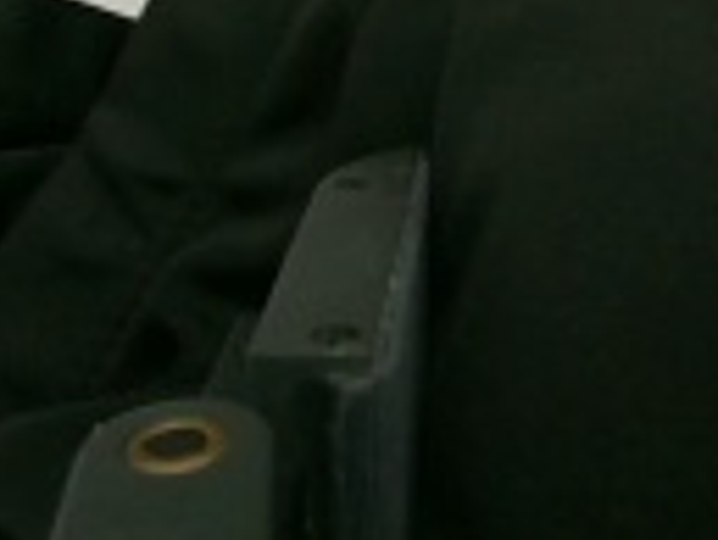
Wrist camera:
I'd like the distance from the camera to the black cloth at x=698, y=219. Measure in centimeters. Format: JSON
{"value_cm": 9.1}
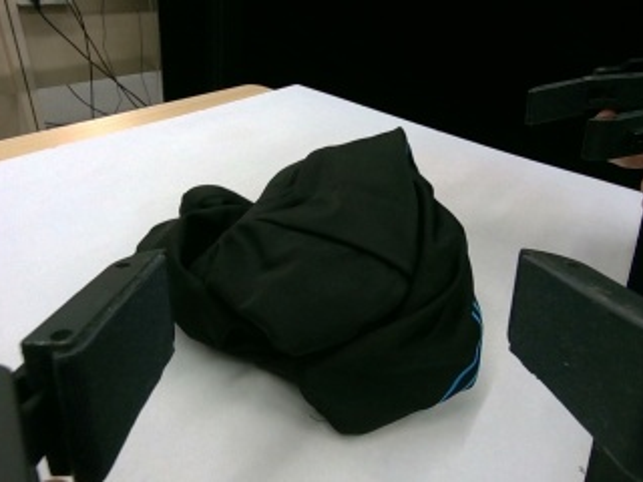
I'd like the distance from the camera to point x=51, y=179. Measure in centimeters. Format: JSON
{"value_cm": 38.1}
